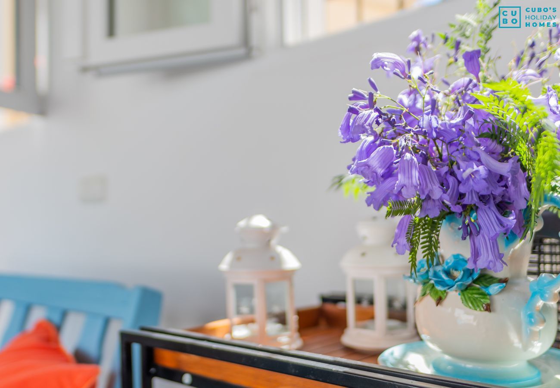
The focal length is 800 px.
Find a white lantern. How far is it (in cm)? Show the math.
Position in the image: (261, 286)
Edge pixels: (253, 215), (268, 344)
Span in pixels = √((268 − 253)² + (344 − 215)²) = 130 px
True span ≈ 21.7 cm
Depth = focal length × true span ÷ span in pixels = 800 × 21.7 ÷ 130 = 133.5 cm
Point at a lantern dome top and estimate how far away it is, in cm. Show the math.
Position in the image: (259, 248)
Edge pixels: (228, 253), (299, 261)
Span in pixels = √((299 − 228)² + (261 − 253)²) = 71 px
True span ≈ 11.9 cm
Depth = focal length × true span ÷ span in pixels = 800 × 11.9 ÷ 71 = 134.1 cm
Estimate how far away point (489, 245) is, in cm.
98.1
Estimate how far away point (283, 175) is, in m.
1.724
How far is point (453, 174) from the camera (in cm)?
99.9
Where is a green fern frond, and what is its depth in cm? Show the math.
Position in the image: (414, 240)
Edge pixels: (411, 272), (416, 217)
Span in pixels = √((416 − 411)² + (272 − 217)²) = 55 px
True span ≈ 7.0 cm
Depth = focal length × true span ÷ span in pixels = 800 × 7.0 ÷ 55 = 101.8 cm
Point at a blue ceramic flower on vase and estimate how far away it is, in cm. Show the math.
Position in the image: (452, 274)
Edge pixels: (429, 277), (479, 270)
Span in pixels = √((479 − 429)² + (277 − 270)²) = 50 px
True span ≈ 6.5 cm
Depth = focal length × true span ÷ span in pixels = 800 × 6.5 ÷ 50 = 104.0 cm
